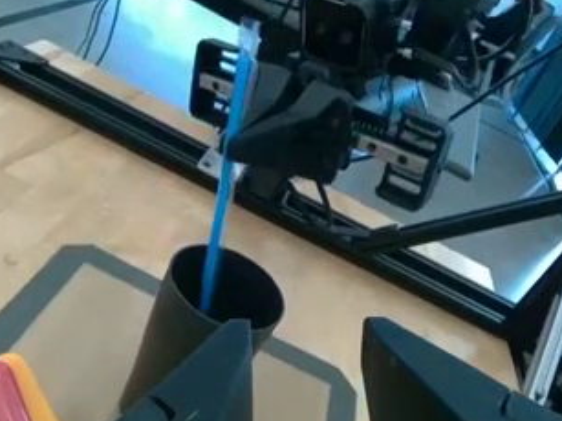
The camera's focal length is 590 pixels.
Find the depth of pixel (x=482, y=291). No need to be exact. 31 inches
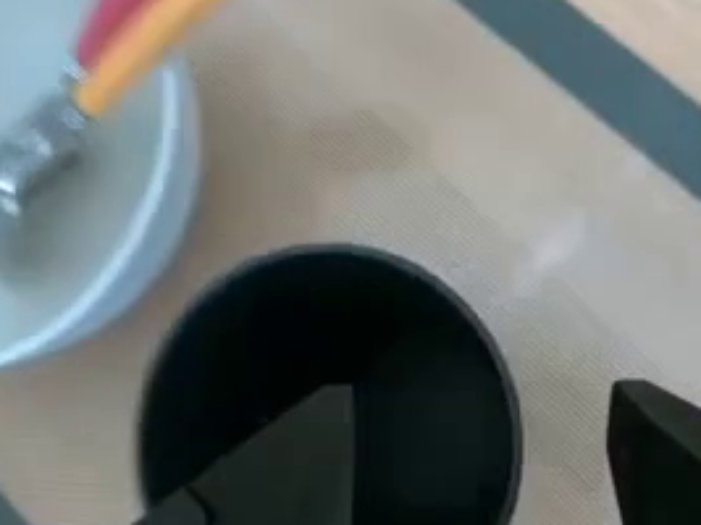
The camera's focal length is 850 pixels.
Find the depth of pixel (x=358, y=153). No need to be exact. 12 inches
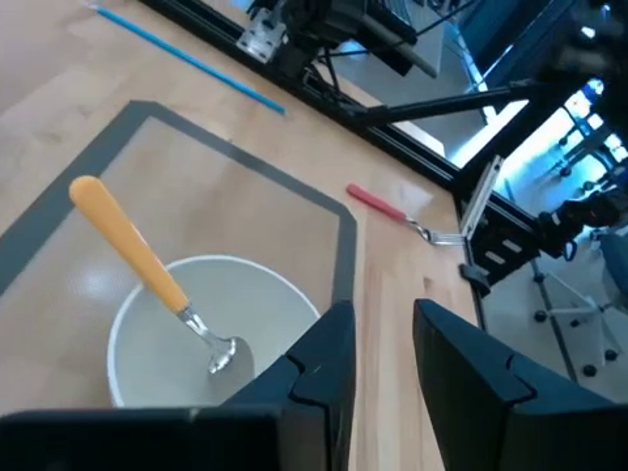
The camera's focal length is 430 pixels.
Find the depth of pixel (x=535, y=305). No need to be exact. 98 inches
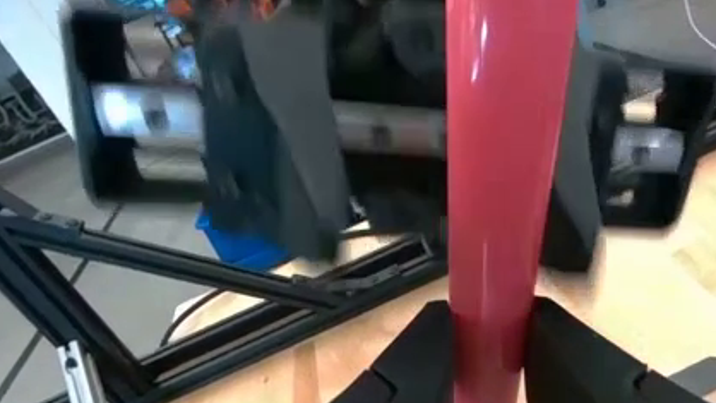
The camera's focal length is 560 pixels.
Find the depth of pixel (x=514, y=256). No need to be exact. 4 inches
